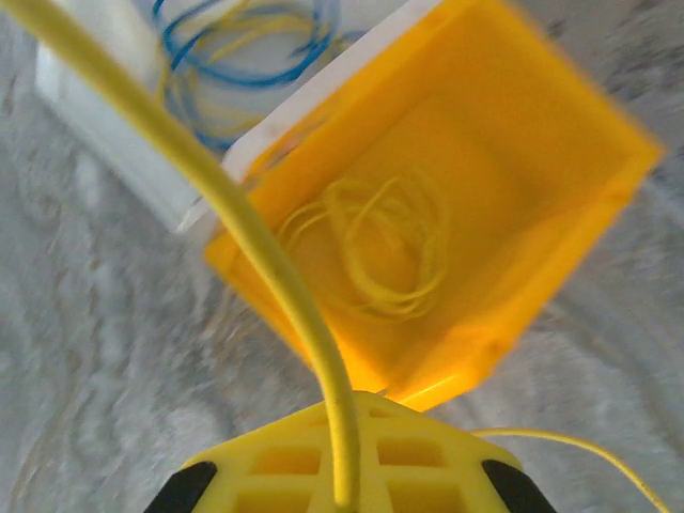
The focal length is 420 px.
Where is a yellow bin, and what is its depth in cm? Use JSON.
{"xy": [454, 93], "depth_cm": 23.8}
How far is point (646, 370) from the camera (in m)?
0.249
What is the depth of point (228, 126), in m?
0.217
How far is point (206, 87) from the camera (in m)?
0.223
